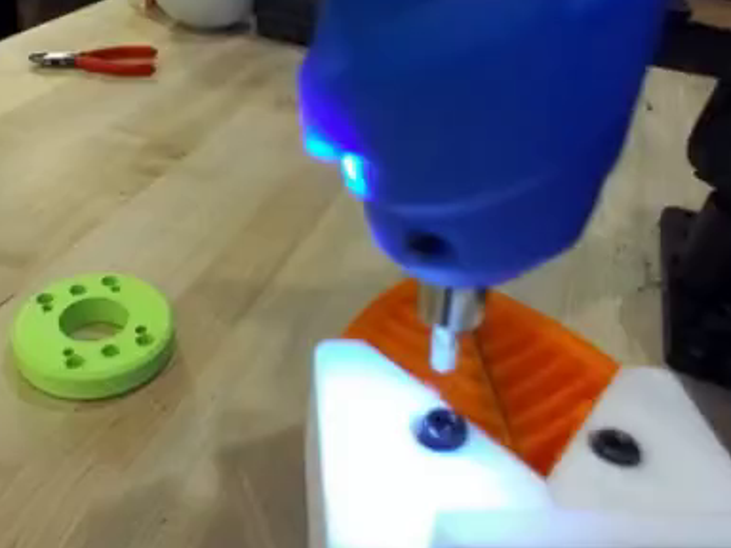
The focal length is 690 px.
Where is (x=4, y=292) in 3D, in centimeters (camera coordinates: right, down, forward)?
(-22.4, 1.1, 40.9)

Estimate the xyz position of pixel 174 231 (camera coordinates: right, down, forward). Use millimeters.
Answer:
(-138, -31, 487)

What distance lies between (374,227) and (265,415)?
0.274 m

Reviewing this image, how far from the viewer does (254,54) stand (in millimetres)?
790

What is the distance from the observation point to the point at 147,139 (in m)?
0.591

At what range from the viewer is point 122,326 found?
39.0cm

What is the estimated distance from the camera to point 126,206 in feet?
1.653

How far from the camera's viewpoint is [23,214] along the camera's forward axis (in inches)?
18.75

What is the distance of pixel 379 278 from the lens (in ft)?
1.563

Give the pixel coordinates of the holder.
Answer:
[478,482]

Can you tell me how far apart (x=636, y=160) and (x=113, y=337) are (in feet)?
1.719

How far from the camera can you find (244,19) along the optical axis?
83.8cm

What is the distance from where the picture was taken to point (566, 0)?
7.9 cm

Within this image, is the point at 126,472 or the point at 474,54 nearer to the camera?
the point at 474,54

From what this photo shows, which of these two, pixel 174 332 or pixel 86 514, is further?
pixel 174 332

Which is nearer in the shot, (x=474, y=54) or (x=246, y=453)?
(x=474, y=54)

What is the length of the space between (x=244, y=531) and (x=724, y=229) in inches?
13.36

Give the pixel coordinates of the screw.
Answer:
(442, 427)

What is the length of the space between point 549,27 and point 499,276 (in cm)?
3.9
